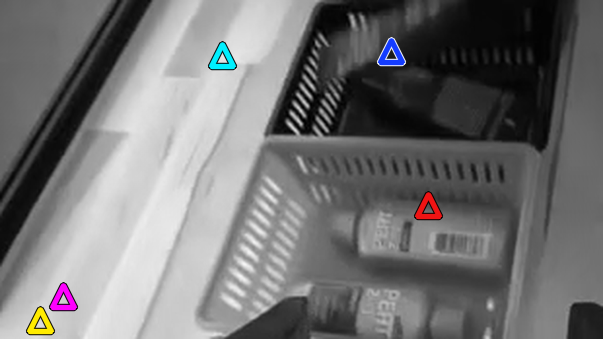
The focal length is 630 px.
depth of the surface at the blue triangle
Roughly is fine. about 317 millimeters
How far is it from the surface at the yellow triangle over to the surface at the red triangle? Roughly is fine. about 265 millimeters
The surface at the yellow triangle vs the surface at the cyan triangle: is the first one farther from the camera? no
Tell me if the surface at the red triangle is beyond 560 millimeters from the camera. no
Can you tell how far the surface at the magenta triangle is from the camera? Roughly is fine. about 428 millimeters
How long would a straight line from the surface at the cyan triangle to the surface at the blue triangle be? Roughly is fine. about 225 millimeters
